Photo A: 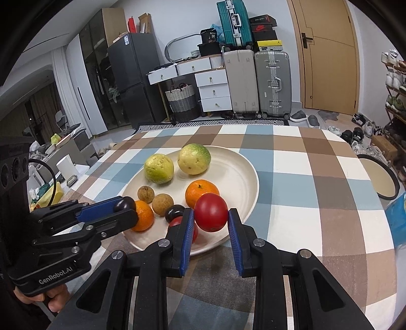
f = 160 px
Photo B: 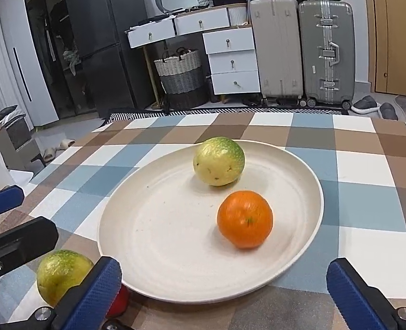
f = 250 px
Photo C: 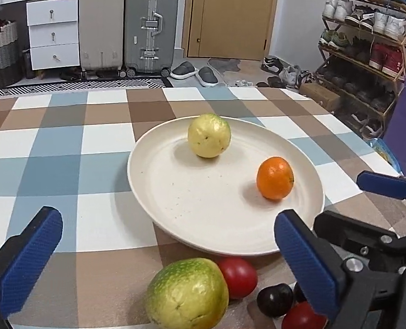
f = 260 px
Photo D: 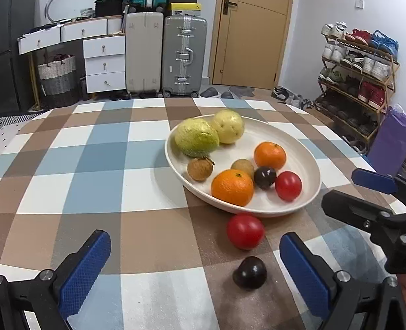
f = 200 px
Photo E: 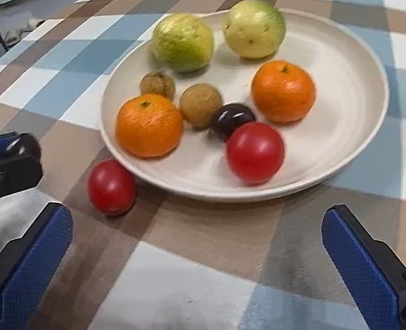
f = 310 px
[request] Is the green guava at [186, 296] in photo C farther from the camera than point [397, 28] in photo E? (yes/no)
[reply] no
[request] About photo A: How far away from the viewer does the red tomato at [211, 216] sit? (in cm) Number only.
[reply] 12.0
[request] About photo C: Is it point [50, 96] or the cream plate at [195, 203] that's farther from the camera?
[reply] point [50, 96]
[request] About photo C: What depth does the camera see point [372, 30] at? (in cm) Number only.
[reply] 122.8
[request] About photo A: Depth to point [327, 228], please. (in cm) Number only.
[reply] 14.9
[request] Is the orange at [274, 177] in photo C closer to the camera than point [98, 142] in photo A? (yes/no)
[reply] yes
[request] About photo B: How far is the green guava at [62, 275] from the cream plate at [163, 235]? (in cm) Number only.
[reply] 10.5
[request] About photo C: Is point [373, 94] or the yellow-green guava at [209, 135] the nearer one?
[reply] yellow-green guava at [209, 135]
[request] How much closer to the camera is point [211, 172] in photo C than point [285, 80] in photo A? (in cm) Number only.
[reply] 101.7
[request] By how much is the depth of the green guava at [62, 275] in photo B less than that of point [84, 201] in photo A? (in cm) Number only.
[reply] 12.8
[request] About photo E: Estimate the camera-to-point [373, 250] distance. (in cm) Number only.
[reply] 8.3
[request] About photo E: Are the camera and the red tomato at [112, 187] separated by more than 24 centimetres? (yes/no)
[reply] no
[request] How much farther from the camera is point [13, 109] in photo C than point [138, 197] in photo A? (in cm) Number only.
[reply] 11.5
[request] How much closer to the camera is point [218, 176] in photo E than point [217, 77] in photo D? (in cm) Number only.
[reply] 217.2
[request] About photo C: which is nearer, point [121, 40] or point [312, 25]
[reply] point [121, 40]
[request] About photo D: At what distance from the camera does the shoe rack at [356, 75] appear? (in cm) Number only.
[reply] 132.3
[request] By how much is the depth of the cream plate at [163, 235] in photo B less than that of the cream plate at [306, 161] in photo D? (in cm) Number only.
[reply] 4.1
